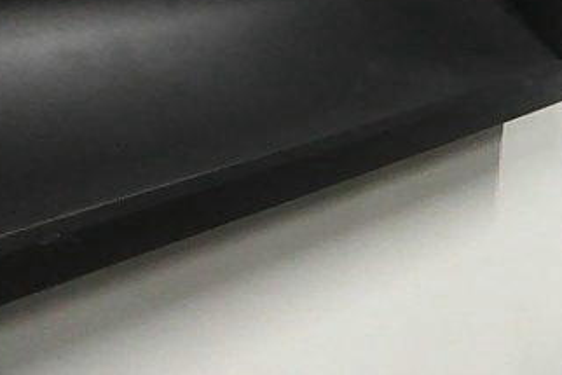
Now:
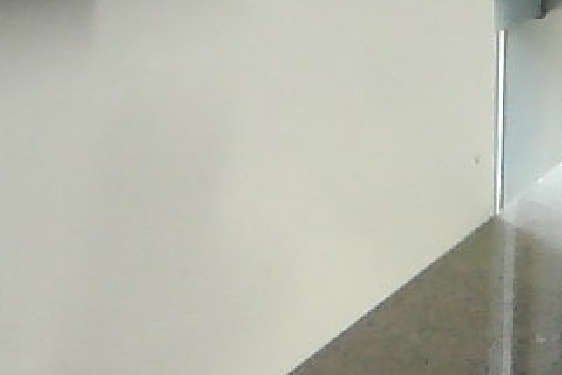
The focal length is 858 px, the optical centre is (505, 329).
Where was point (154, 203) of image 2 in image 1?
[524, 318]
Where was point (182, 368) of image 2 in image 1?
out of view
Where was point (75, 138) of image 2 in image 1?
[482, 279]
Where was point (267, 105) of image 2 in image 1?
out of view
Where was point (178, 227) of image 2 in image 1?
[538, 335]
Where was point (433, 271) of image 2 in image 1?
out of view
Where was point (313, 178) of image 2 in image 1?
out of view
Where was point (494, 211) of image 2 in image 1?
out of view
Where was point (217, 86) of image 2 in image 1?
out of view
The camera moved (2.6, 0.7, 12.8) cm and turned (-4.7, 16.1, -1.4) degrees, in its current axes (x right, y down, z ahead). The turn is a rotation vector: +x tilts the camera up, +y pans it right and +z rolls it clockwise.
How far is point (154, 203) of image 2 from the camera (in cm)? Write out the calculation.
In image 1: (524, 318)
Lens distortion: small
With the camera's turn undone = (524, 318) rotated by (4.7, -16.1, 1.4) degrees = (278, 243)
Parallax in x = 278 - 154 = 124 px
Pixels from centre = 278 - 505 = -227 px
Depth = (focal length * move right - pixels from centre * move ahead) / parallax = (858 * 2.6 - (-227) * 12.8) / 124 = (2230.8 - (-2905.6)) / 124 = 5136.4 / 124 = 41.4 cm
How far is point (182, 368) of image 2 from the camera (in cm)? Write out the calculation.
In image 1: out of view, so can't triangulate
Depth: about 46.6 cm
